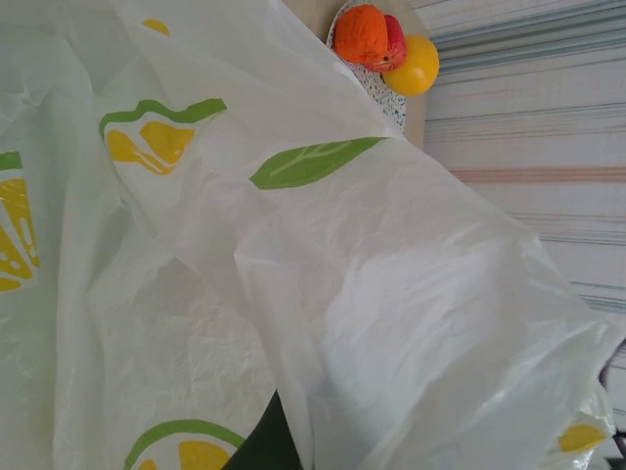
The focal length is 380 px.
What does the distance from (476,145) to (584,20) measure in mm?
255

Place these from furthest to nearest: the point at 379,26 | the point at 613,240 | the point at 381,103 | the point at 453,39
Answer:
the point at 453,39
the point at 613,240
the point at 381,103
the point at 379,26

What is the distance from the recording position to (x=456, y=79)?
775 mm

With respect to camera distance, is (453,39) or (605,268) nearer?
(605,268)

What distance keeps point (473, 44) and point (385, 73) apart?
32.5 centimetres

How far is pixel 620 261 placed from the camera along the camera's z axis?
2.119ft

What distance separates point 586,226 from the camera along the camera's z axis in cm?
66.9

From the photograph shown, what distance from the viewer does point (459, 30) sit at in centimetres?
71.9

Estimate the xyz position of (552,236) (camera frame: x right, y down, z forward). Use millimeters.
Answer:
(449, 7, 698)

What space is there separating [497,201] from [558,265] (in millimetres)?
160

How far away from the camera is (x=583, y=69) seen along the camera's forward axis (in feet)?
2.156

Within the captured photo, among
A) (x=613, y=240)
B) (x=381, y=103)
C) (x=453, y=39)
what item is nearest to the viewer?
(x=381, y=103)

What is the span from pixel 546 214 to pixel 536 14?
1.147 ft

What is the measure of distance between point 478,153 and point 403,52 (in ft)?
1.210

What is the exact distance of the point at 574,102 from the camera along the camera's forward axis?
0.667 m

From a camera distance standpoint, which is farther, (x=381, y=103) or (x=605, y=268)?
(x=605, y=268)

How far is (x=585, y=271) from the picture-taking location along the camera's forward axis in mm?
673

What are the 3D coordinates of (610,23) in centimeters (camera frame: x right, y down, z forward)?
(49.8, -34.4, 62.5)

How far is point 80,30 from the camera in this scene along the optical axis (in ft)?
0.672

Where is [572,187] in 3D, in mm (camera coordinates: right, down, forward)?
(473, -81, 677)

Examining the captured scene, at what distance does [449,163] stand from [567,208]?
22.9 centimetres

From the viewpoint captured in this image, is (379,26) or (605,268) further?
(605,268)

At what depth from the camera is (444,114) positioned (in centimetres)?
79.1
